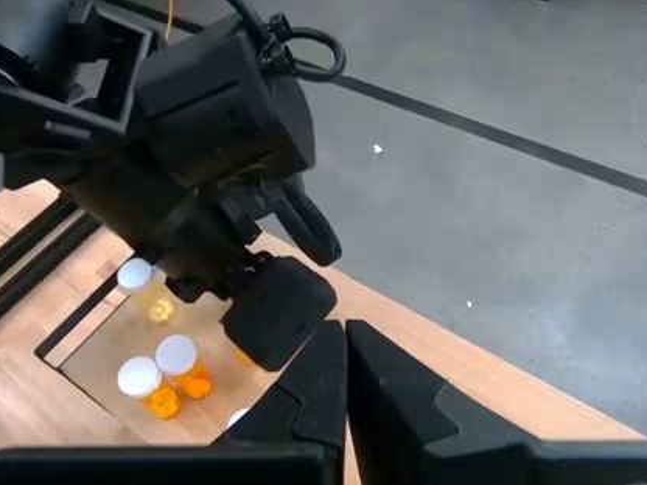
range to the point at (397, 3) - 2.5 metres
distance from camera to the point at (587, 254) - 1.6 metres
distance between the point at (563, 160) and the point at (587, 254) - 0.4 metres
